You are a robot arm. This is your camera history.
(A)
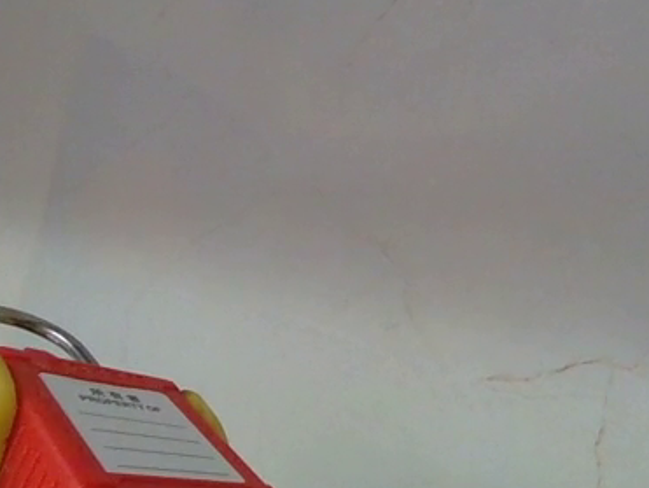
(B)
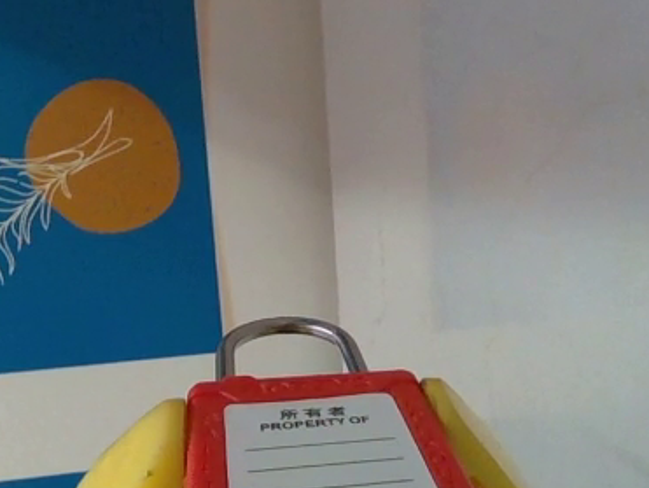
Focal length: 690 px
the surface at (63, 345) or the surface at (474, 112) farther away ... the surface at (63, 345)
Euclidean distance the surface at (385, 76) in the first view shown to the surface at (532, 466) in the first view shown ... 0.148m
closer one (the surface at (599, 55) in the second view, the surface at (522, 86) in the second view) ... the surface at (599, 55) in the second view
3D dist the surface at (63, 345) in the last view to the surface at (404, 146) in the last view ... 0.479m
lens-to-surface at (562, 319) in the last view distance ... 0.267m
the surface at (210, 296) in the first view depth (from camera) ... 0.303m
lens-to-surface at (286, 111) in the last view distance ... 0.769m
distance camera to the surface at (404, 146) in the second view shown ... 0.462m
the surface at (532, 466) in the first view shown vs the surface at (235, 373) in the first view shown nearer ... the surface at (532, 466) in the first view shown
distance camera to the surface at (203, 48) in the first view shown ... 0.357m
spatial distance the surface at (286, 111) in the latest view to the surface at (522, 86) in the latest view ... 0.500m
